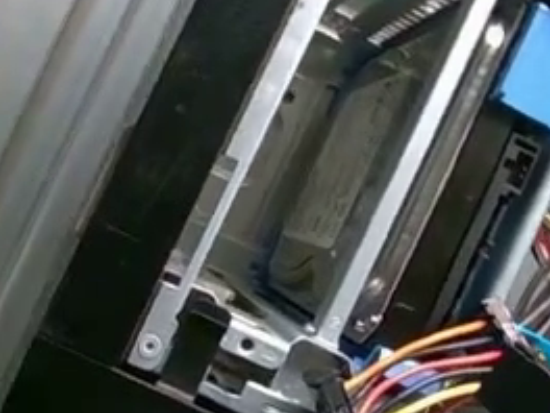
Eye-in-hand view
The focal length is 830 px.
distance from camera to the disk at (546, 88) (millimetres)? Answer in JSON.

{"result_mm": 206}

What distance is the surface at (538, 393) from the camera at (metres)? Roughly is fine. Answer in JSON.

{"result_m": 0.15}

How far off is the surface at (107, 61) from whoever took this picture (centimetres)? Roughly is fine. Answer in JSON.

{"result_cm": 34}

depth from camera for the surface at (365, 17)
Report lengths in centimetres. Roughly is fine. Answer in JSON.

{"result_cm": 31}

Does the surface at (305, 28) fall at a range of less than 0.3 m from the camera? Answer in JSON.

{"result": true}

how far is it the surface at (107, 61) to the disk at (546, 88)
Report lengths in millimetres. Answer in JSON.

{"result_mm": 193}

